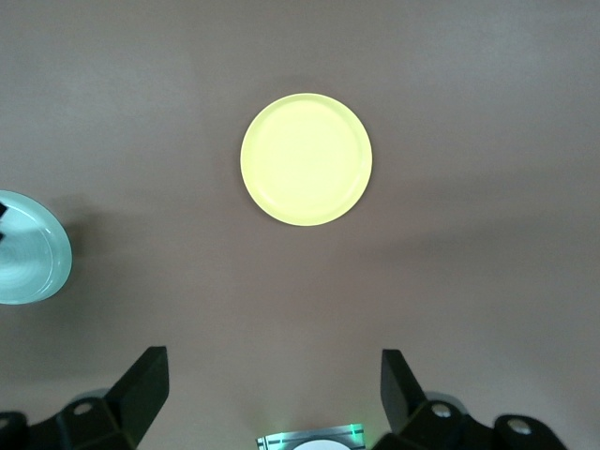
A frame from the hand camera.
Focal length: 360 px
Query: Could you tell me the side and height adjustment to line the gripper up with the yellow plate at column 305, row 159?
Options: 2cm right, then 11cm up | 2cm right, then 11cm down
Result: 2cm right, then 11cm up
Query: Along the approach axis only, how far from the fingertips to the yellow plate?
Options: 37cm | 77cm
Result: 37cm
